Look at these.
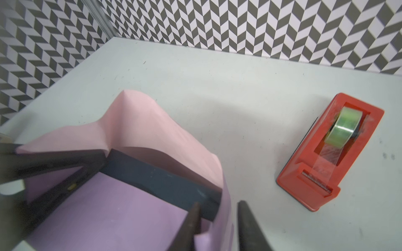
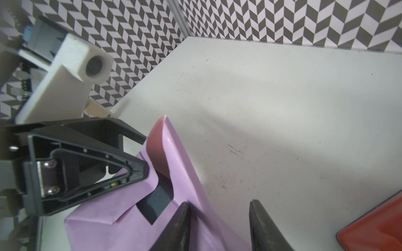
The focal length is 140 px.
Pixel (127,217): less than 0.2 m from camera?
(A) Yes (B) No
A

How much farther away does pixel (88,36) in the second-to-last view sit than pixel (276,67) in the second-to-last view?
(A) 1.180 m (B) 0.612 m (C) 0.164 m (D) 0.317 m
C

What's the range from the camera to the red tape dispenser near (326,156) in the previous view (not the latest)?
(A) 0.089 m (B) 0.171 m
B

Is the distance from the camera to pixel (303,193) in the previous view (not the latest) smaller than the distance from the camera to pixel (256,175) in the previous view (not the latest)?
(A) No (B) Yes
B

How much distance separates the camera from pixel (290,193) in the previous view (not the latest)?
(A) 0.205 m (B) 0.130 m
A

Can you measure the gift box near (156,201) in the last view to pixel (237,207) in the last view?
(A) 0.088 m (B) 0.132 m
B

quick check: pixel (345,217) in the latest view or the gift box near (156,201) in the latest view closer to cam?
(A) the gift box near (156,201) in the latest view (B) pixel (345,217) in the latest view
A

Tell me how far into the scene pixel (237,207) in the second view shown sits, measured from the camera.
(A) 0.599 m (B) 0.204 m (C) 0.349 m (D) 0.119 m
B

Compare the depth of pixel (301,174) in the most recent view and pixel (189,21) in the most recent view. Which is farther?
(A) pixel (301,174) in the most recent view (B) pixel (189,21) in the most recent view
B

